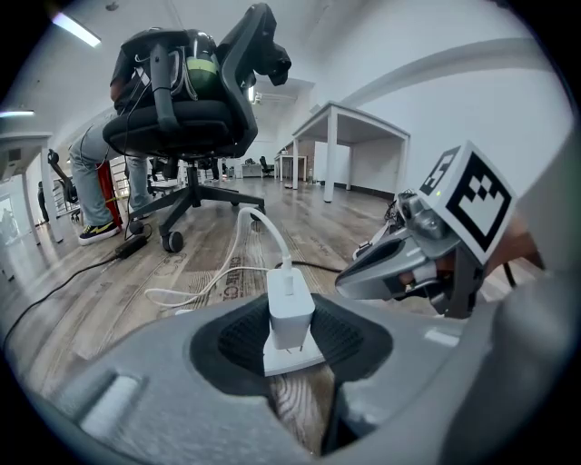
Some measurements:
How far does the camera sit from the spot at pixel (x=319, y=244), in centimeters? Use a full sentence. Relative to the camera, the spot at pixel (x=319, y=244) sits at a depth of 41.4 cm.
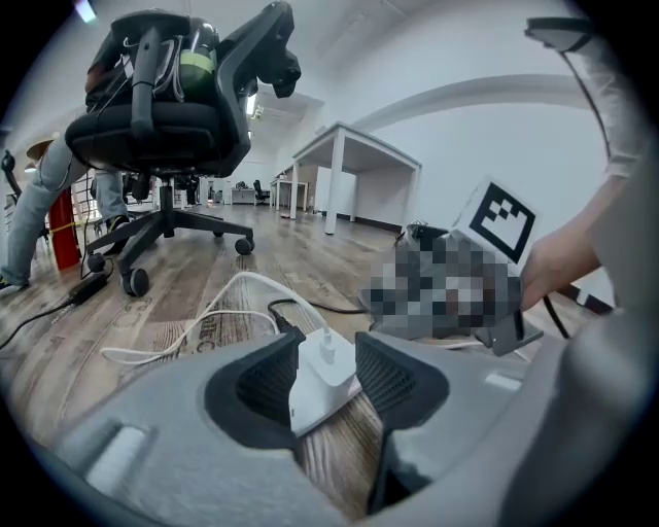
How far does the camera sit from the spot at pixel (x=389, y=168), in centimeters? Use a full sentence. Relative to the camera, the spot at pixel (x=389, y=168) sits at a depth of 152.8 cm.
